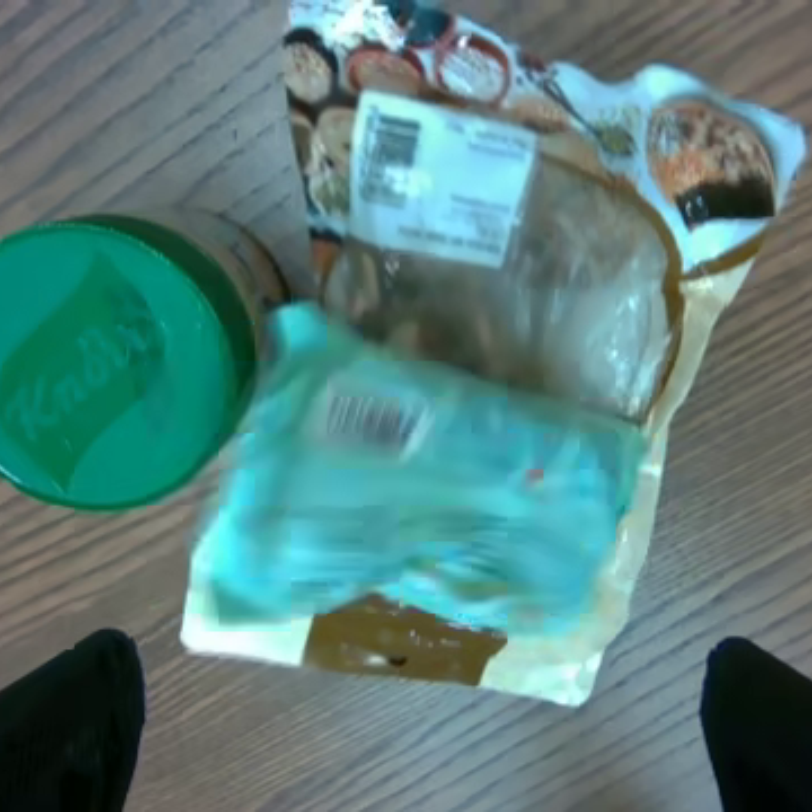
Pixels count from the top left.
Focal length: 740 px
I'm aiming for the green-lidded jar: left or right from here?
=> Left.
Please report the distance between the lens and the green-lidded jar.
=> 16 centimeters.
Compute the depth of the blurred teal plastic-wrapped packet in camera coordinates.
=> 19 centimeters.
